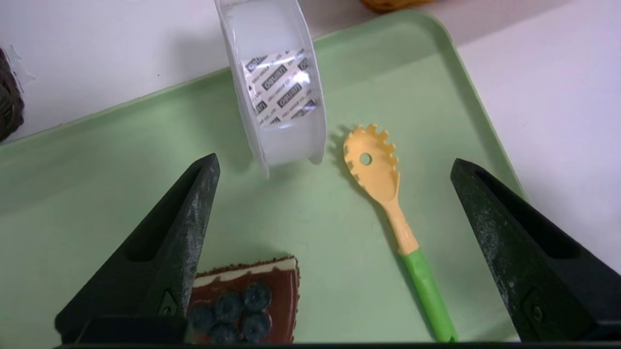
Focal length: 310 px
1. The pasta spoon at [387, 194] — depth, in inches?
9.2 in
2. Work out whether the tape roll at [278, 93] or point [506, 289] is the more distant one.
the tape roll at [278, 93]
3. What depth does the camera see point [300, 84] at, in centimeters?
14.7 cm
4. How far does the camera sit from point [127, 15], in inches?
9.4 in
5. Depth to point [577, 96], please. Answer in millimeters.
281 mm
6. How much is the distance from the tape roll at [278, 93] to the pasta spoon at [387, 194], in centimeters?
12.5 cm
